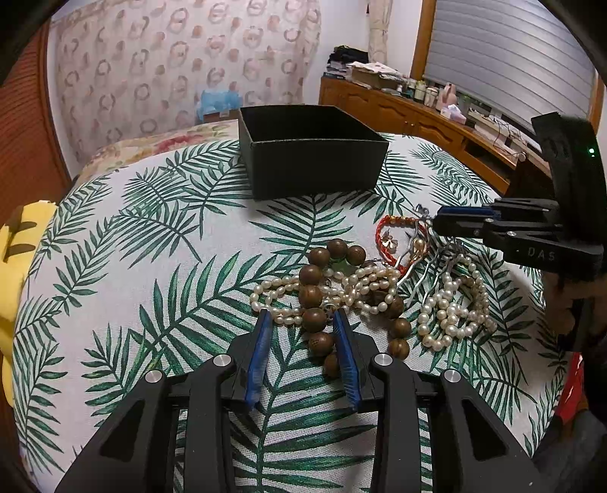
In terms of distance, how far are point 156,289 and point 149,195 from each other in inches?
4.81

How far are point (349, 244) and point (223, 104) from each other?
1.980 metres

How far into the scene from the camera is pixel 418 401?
0.209ft

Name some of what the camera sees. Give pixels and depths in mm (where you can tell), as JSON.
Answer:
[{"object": "palm-leaf cloth", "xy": [151, 265], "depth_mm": 145}, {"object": "cluttered wooden dresser", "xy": [417, 113], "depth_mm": 1138}, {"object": "brown wooden bead bracelet", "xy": [320, 343]}, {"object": "red cord bracelet", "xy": [383, 235]}, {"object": "yellow cushion", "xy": [19, 242]}]

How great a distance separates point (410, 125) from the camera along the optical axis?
121.9 cm

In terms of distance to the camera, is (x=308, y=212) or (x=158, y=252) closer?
(x=158, y=252)

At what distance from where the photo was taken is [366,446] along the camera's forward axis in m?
0.087

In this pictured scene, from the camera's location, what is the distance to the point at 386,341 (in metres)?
0.128

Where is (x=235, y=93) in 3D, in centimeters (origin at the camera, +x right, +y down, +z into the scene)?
(-58.0, -141.2, 156.8)

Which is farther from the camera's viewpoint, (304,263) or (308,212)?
(308,212)

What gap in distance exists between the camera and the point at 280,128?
0.850 feet

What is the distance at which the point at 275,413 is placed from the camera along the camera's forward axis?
0.317 feet

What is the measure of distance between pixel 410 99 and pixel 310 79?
0.984m

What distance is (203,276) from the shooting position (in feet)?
0.476

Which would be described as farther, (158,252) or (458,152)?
(458,152)

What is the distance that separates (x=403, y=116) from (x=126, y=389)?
1710 millimetres

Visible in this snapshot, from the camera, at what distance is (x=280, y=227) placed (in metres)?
0.182

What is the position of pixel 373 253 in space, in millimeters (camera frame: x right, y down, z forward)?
(54, -3, 173)
